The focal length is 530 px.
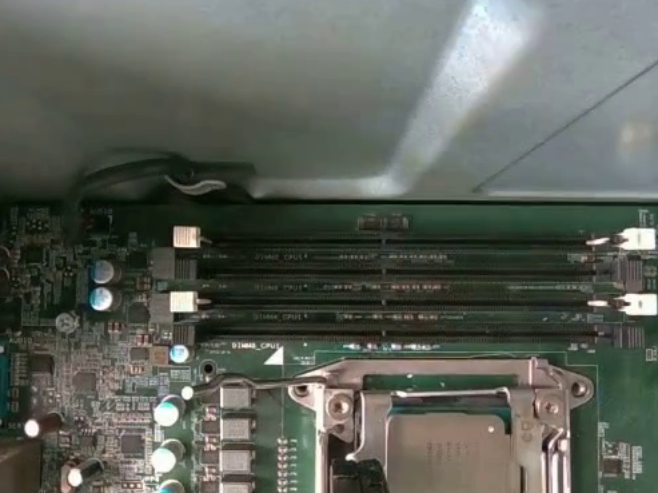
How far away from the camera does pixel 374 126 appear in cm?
11.8

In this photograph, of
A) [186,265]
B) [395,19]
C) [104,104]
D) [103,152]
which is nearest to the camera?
[395,19]

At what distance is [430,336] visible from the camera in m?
0.18

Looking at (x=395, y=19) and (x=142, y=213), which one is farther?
(x=142, y=213)

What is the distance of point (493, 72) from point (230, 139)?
6.7cm

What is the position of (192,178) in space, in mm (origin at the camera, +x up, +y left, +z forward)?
(21, 42, 161)

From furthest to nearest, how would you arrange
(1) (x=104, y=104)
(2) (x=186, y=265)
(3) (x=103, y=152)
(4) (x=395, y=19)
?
(2) (x=186, y=265) → (3) (x=103, y=152) → (1) (x=104, y=104) → (4) (x=395, y=19)

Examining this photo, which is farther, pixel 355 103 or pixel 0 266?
pixel 0 266

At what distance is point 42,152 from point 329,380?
0.358 ft

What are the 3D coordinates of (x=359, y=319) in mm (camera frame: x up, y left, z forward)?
(-25, -10, 179)

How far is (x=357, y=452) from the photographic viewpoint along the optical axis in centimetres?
17.0

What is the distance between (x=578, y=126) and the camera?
0.11 metres

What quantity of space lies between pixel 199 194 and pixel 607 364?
0.15 metres

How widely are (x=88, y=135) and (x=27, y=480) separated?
4.75 inches

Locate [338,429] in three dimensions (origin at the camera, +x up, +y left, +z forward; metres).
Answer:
(-0.060, -0.003, 0.171)

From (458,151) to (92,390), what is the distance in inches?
5.62

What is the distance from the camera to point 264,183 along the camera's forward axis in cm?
17.4

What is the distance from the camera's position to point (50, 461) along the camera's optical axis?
6.92 inches

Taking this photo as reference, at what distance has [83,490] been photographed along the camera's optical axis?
0.17 metres

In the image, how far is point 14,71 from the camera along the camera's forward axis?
87mm

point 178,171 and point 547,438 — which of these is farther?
point 547,438

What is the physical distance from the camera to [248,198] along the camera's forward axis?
186 millimetres

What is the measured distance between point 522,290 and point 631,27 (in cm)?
12.2
